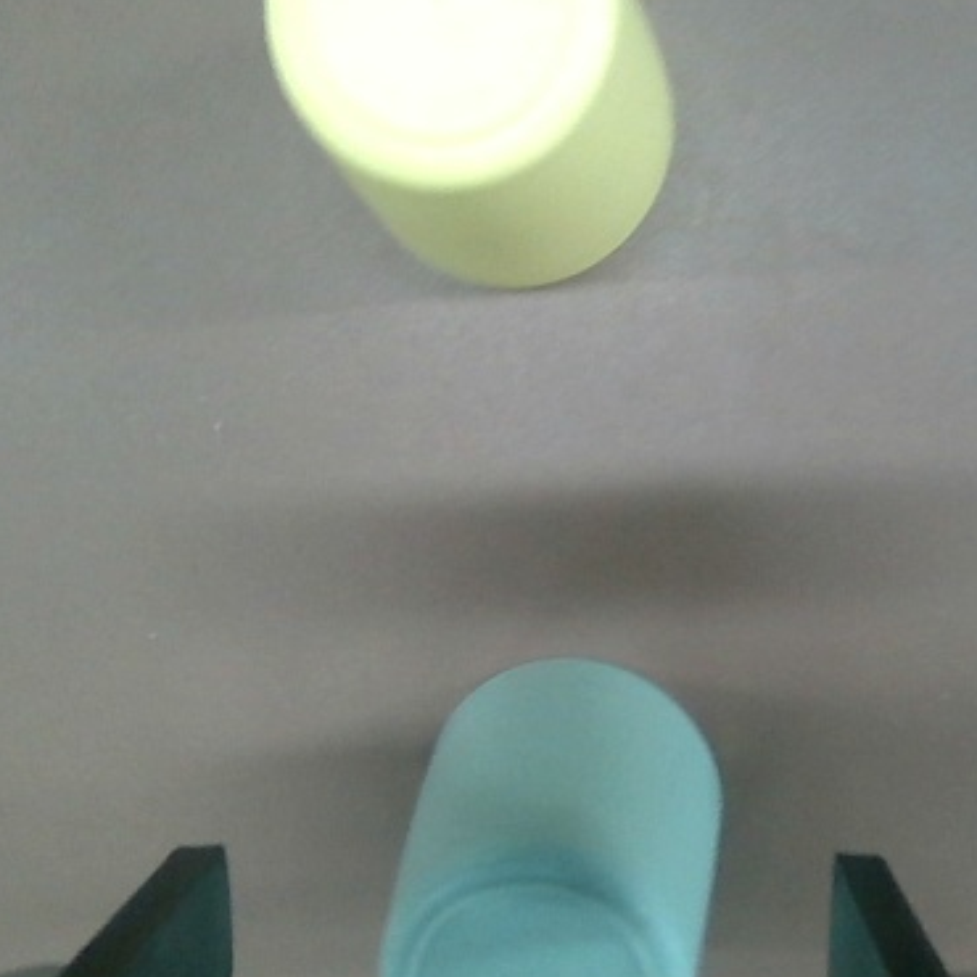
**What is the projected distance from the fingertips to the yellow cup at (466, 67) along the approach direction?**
0.9 cm.

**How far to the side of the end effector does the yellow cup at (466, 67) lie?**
Left by 1.1 cm.

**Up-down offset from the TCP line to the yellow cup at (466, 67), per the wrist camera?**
Up by 12.8 cm.

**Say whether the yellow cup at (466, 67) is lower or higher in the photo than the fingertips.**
Higher.

